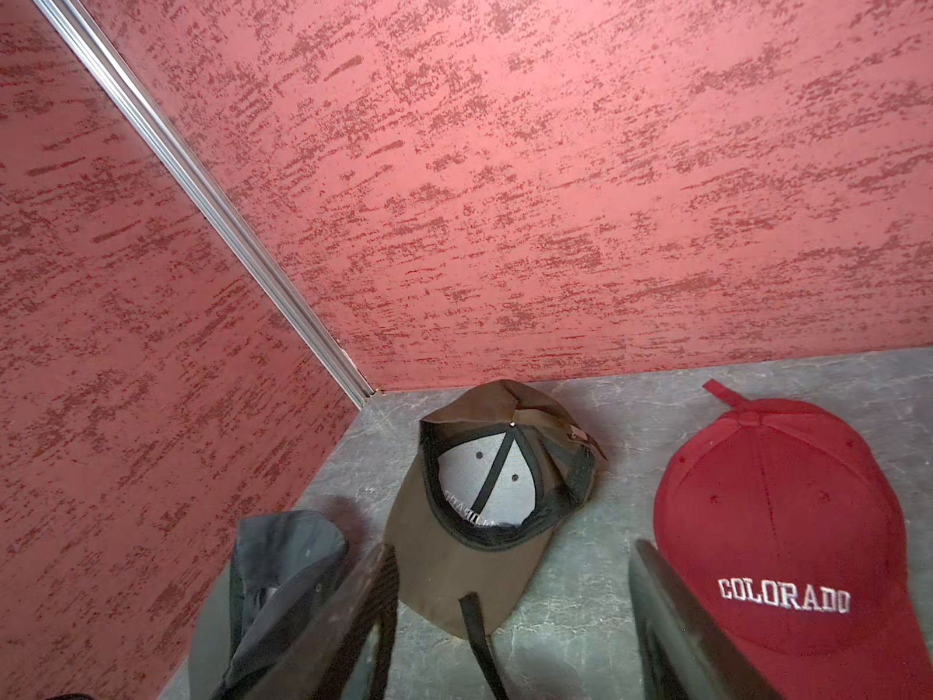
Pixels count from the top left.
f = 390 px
Question: The red cap within 0.1 m of the fingers' ends? Write 1 for yes and 0 for no.
Answer: 0

